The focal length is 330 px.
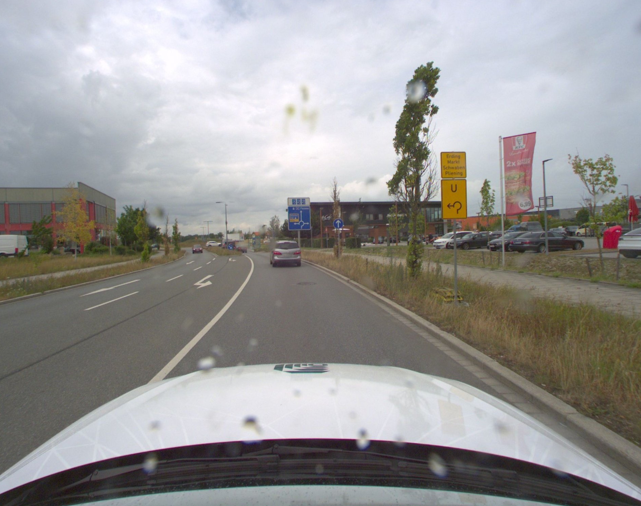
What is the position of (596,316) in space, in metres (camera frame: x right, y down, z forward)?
(4.18, 0.95, 5.42)

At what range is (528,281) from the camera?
10.0 meters

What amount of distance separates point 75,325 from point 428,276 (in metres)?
8.59

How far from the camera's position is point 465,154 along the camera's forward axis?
7600 millimetres

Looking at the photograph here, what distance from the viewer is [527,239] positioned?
76.5ft

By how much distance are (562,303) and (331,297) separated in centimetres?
480

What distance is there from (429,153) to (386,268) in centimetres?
373

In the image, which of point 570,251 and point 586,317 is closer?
point 586,317

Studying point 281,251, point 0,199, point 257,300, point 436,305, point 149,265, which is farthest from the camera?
point 0,199

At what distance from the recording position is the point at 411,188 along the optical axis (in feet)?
32.5

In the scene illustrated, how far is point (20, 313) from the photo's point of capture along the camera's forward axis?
7.88 metres

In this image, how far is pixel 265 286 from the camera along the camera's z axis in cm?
1123

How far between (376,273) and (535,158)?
39.9 feet

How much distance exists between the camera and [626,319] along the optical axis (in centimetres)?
544

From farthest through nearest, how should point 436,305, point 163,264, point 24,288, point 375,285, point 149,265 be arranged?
point 163,264, point 149,265, point 24,288, point 375,285, point 436,305

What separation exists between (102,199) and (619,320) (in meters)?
74.6

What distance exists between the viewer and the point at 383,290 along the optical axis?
9.06m

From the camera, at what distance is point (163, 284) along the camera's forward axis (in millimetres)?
12501

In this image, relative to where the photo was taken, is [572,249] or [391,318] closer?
[391,318]

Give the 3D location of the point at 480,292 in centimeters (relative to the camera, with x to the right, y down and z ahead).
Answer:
(374, 90, 814)

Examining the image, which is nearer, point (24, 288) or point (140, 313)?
point (140, 313)

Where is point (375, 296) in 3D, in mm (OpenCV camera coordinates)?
(1361, 1059, 8502)

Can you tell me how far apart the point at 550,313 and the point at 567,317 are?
30 cm
